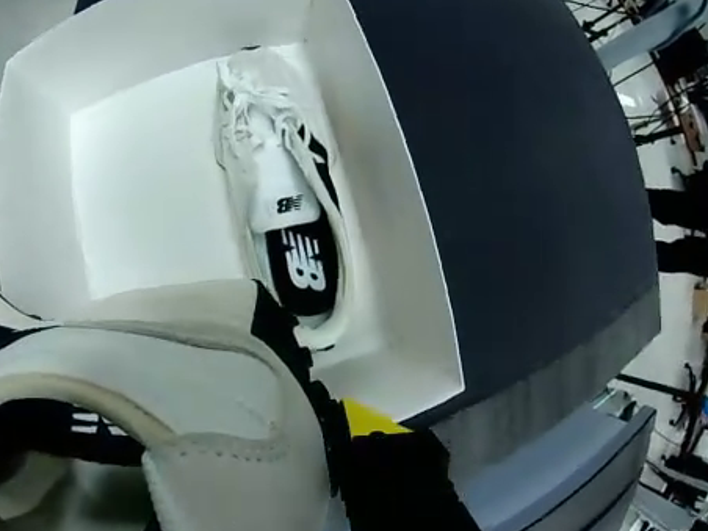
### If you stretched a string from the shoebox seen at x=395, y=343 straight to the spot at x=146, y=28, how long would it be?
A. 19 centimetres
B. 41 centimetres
B

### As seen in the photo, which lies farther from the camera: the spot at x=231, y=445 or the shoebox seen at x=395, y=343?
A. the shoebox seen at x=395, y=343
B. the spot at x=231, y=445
A

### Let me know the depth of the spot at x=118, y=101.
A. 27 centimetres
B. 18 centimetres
A

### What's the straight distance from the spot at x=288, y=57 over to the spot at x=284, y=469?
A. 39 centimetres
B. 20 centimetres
A

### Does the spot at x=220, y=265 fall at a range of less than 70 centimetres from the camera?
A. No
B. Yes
B

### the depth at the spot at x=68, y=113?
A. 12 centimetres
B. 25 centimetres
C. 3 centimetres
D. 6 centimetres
B

